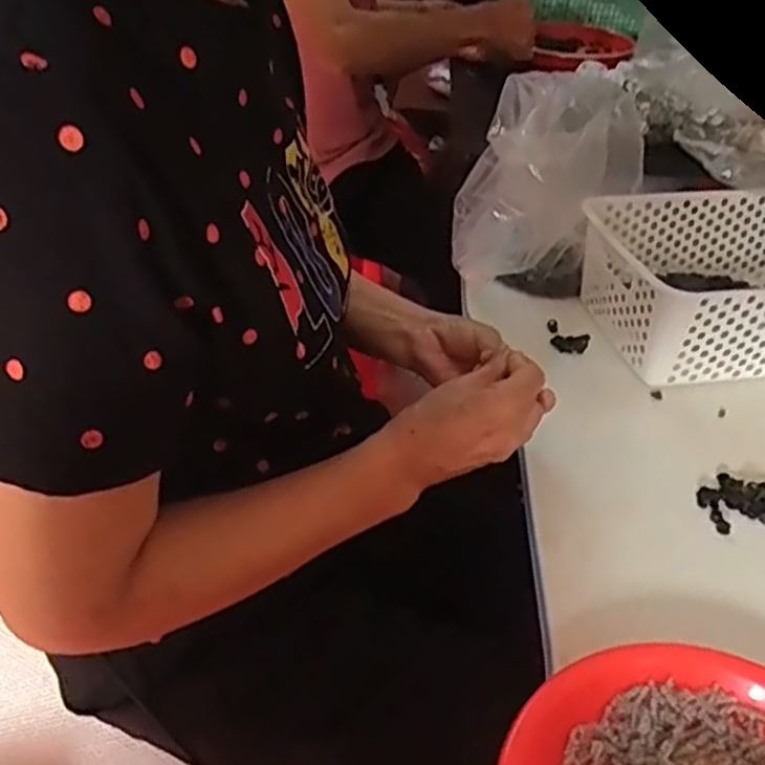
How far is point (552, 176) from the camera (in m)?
0.763
